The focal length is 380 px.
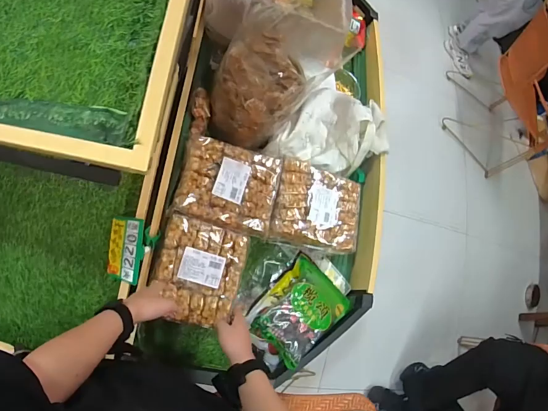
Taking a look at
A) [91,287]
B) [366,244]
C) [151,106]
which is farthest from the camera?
[366,244]

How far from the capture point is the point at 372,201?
0.922 m

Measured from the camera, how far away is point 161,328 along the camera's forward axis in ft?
2.490

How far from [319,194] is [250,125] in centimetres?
20.6

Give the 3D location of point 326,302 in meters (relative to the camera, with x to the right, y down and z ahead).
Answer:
(0.121, 0.207, 0.803)

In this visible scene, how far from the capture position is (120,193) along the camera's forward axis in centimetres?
69.1

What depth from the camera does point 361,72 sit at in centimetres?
107.7

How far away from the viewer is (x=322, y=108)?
0.842m

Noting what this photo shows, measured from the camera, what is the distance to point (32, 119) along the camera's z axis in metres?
0.311

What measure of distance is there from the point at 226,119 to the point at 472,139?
6.098 ft

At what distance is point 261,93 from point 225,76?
82mm

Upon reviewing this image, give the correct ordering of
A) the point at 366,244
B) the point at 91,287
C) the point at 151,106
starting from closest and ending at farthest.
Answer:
1. the point at 151,106
2. the point at 91,287
3. the point at 366,244

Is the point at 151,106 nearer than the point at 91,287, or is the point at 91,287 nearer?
the point at 151,106

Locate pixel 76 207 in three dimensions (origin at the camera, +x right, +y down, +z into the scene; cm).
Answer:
(-37.7, 0.5, 65.8)

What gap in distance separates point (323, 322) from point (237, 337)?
0.261m

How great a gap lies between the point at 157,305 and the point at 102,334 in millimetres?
129

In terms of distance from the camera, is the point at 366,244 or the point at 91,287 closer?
the point at 91,287

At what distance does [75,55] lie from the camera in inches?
12.64

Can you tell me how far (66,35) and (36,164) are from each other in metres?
0.144

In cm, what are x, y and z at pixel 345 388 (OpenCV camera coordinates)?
(35.6, 77.4, 149.5)

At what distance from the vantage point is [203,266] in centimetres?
68.7

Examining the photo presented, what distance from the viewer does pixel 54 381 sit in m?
0.288
